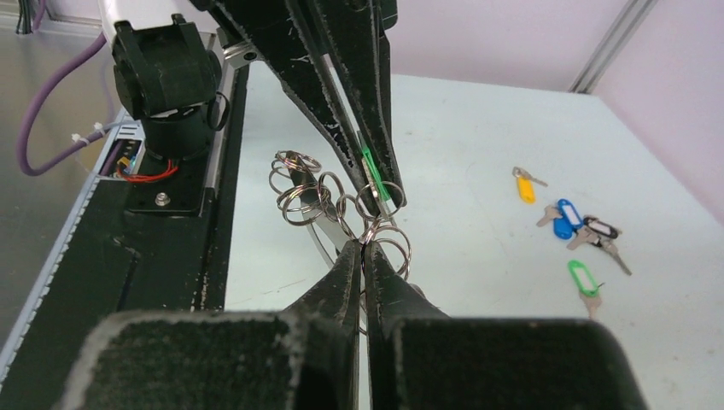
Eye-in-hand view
### What's the remaining forward stroke to the green key tag at 584,279?
The forward offset of the green key tag at 584,279 from the gripper's fingertips along the tool axis is 122 millimeters.

### The green key tag at 584,279 on the left side of the tool?
No

